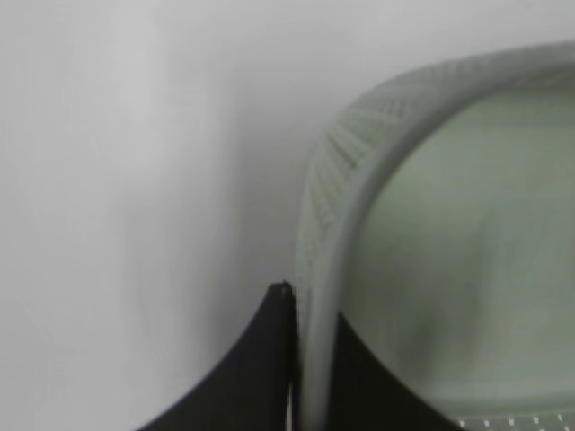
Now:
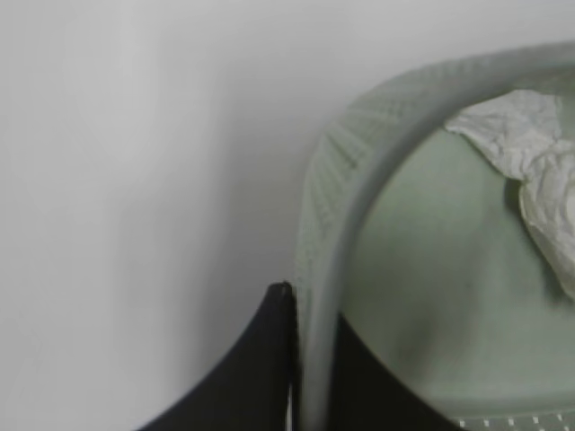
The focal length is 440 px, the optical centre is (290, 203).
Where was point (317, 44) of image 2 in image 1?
[277, 41]
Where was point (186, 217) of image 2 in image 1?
[158, 223]
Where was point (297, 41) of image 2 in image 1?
[256, 40]
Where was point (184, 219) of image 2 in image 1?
[157, 225]
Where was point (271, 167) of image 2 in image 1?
[240, 167]
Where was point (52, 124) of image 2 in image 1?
[18, 137]
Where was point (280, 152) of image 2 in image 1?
[248, 151]
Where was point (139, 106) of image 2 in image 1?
[103, 114]
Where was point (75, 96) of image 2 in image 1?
[39, 108]
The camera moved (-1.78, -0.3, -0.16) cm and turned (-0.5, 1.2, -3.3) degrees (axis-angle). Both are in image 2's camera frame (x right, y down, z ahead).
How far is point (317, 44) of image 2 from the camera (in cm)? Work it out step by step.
In image 1: (277, 41)
Lens distortion: small
Corrected for the turn = (277, 41) rotated by (0.5, -1.2, 3.3) degrees = (277, 36)
Disparity in x = 277 − 317 = -40 px
Pixels from centre = 277 − 290 = -13 px
Depth = (focal length × move right − pixels from centre × move ahead) ÷ disparity = (440 × (-1.78) − (-13) × (-0.16)) ÷ (-40) = (-783.2 − 2.08) ÷ (-40) = -785.28 ÷ (-40) = 19.6 cm
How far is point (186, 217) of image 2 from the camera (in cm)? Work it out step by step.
In image 1: (158, 223)
Lens distortion: small
Corrected for the turn = (158, 223) rotated by (0.5, -1.2, 3.3) degrees = (147, 211)
Disparity in x = 147 − 186 = -39 px
Pixels from centre = 147 − 290 = -143 px
Depth = (focal length × move right − pixels from centre × move ahead) ÷ disparity = (440 × (-1.78) − (-143) × (-0.16)) ÷ (-39) = (-783.2 − 22.88) ÷ (-39) = -806.08 ÷ (-39) = 20.7 cm
